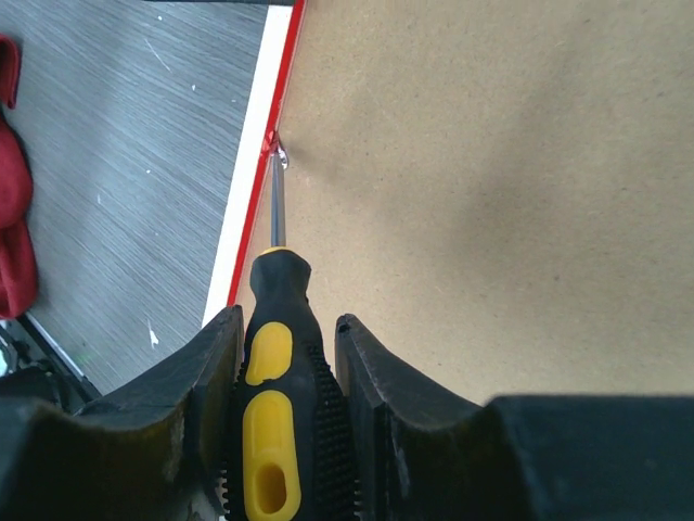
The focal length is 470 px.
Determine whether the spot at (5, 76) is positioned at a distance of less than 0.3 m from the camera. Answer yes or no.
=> no
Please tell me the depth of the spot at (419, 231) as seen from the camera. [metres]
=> 0.224 m
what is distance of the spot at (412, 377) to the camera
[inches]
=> 3.7 in
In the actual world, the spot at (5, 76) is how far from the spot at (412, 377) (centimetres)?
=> 47.8 cm
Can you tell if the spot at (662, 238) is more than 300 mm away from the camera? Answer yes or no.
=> no
